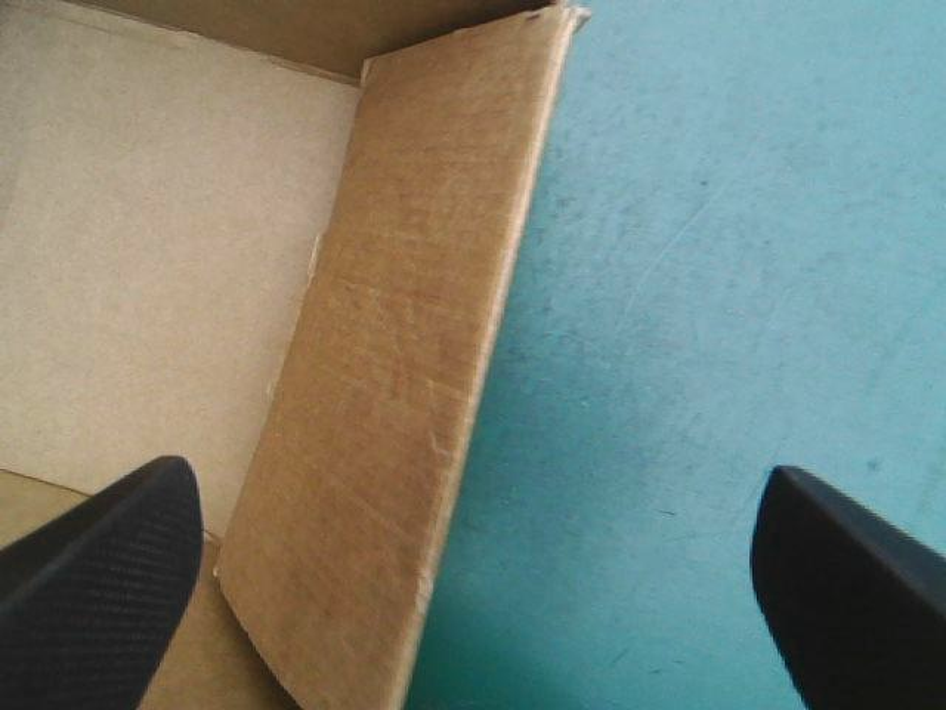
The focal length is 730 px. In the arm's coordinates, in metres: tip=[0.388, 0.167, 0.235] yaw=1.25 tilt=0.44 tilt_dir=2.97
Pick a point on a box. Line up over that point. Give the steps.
Box: at (263, 200)
Spot straight below the gripper: (501, 435)
Offset right in the picture ≈ -0.091 m
Offset up in the picture ≈ 0.088 m
Picture right, in the arm's axes = (cos(yaw), sin(yaw)) = (cos(1.25), sin(1.25)) = (0.315, 0.949)
Picture up, in the arm's axes = (-sin(yaw), cos(yaw)) = (-0.949, 0.315)
Move = offset right × picture right + offset up × picture up = -0.091 × (0.315, 0.949) + 0.088 × (-0.949, 0.315) = (-0.112, -0.059) m
New position = tip + move = (0.388, 0.167) + (-0.112, -0.059) = (0.276, 0.108) m
Length of the move = √((-0.112)² + (-0.059)²) = 0.127 m
Lined up to begin with (within 0.02 m)? 0.127 ≥ 0.02, so no
